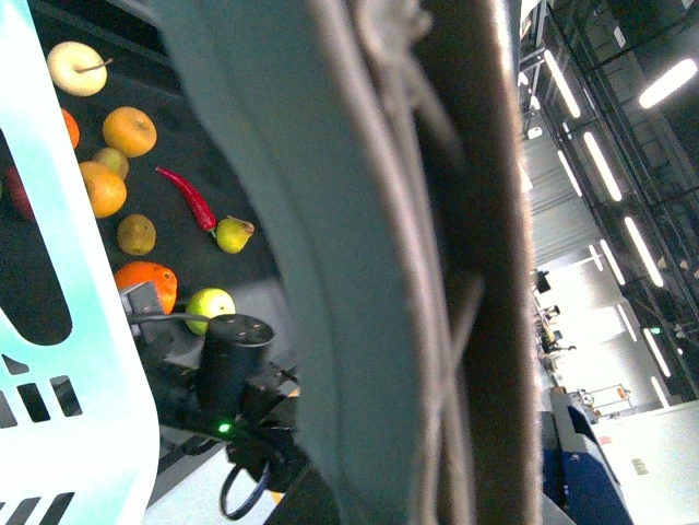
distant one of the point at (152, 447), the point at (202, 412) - The point at (202, 412)
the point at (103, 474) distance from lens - 19 centimeters
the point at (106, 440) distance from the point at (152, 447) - 2 centimeters
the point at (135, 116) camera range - 72 centimeters
